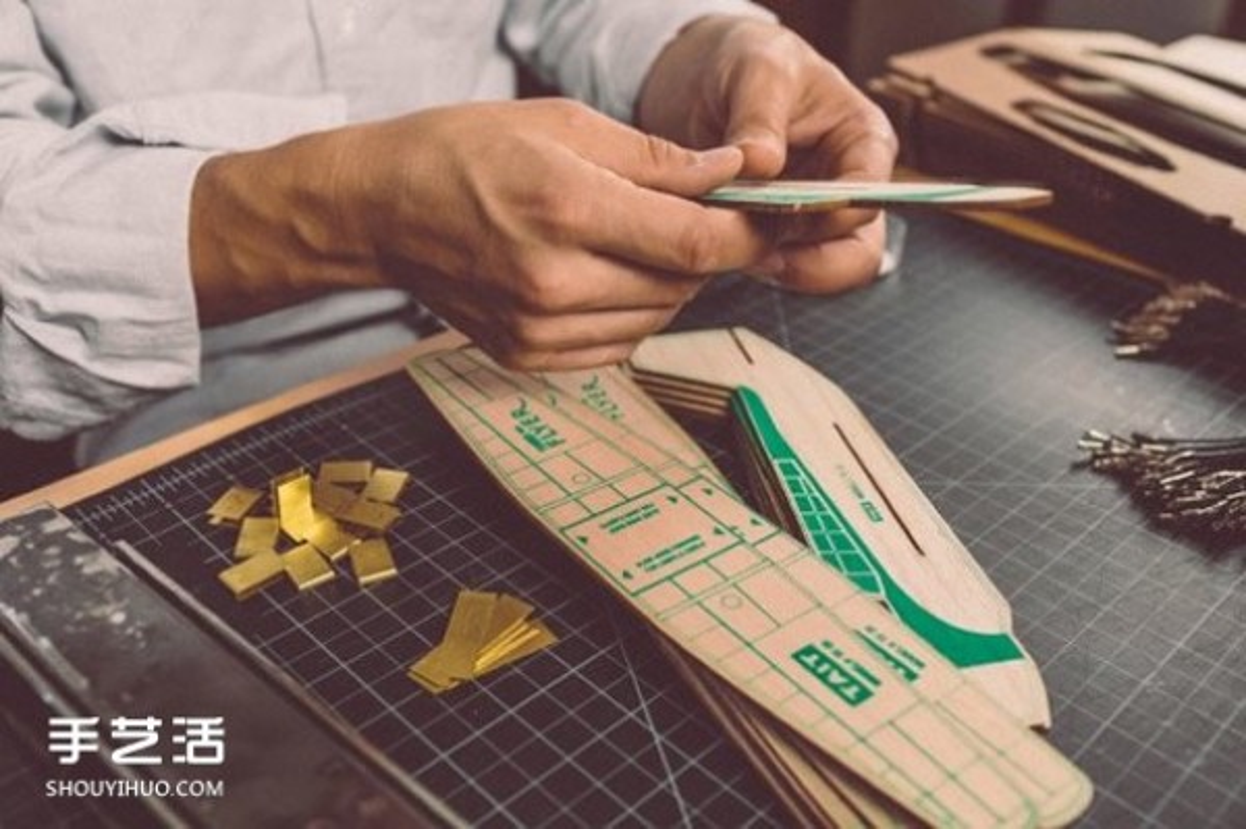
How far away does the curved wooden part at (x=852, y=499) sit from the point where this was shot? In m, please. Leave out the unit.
0.56
